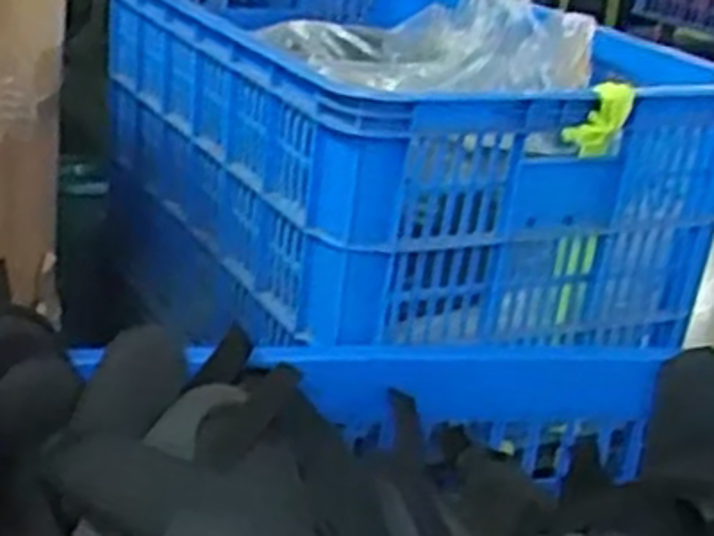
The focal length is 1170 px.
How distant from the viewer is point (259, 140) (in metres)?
0.98

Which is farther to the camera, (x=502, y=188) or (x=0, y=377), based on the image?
(x=502, y=188)

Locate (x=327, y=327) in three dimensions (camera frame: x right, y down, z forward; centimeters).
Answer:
(-2.4, 4.8, 94.4)

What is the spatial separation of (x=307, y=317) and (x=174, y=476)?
22.9 cm

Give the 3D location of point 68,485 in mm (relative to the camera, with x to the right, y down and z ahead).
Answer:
(-189, 142, 755)

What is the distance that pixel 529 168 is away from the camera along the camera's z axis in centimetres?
92.5

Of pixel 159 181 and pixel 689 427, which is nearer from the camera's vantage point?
pixel 689 427

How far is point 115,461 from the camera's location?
2.506ft

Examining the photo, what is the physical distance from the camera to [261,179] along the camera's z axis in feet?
3.18

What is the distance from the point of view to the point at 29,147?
818mm

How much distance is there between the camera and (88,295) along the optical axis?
4.030 feet

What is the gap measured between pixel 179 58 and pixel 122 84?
0.15 metres

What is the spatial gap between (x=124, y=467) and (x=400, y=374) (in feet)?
0.74

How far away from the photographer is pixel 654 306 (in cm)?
103.0

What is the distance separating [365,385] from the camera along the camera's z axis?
2.874 ft

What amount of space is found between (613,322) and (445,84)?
28.8 cm

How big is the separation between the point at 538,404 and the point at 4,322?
41.3cm

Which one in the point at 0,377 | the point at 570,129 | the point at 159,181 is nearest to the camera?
the point at 0,377

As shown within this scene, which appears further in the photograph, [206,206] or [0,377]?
[206,206]

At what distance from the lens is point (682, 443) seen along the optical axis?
956 mm

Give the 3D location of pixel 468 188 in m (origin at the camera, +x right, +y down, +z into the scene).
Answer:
(0.087, -0.062, 0.927)

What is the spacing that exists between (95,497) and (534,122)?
41.9 cm

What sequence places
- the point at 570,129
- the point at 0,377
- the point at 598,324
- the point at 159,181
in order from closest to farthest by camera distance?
1. the point at 0,377
2. the point at 570,129
3. the point at 598,324
4. the point at 159,181
